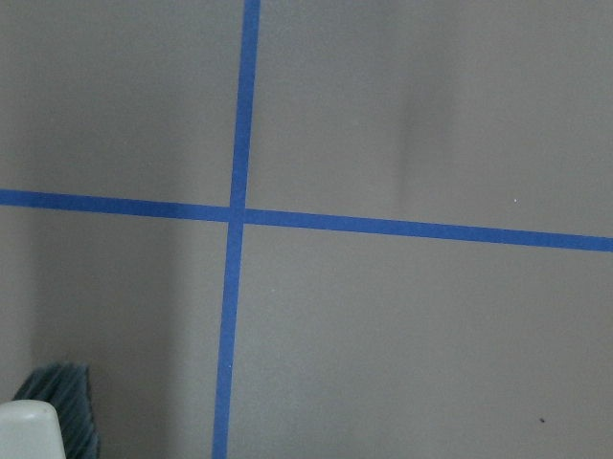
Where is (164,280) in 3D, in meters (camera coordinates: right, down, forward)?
(-0.095, 0.035, 0.293)

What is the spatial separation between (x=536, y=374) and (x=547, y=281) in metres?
0.069

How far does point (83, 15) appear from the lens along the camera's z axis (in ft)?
0.887

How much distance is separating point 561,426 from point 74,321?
35.5 cm

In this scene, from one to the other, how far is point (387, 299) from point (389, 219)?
0.056m

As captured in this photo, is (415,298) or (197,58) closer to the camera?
(197,58)

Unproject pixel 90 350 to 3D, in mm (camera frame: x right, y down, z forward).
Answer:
(-145, 82, 295)

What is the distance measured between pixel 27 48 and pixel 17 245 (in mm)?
123

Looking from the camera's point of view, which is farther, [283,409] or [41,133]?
[283,409]

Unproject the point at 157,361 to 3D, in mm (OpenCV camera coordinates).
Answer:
(-101, 91, 299)

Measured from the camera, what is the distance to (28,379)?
0.277 meters

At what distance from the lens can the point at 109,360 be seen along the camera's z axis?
0.973ft

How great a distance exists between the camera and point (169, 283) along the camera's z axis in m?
0.293

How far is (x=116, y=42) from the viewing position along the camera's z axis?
0.273 m

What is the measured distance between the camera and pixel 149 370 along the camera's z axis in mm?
299

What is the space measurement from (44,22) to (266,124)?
0.484 ft

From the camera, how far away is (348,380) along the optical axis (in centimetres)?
31.0

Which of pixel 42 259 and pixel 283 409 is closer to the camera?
pixel 42 259

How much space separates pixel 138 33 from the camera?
0.899ft

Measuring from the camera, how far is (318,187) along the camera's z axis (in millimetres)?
293

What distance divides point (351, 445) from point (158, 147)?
0.245 metres
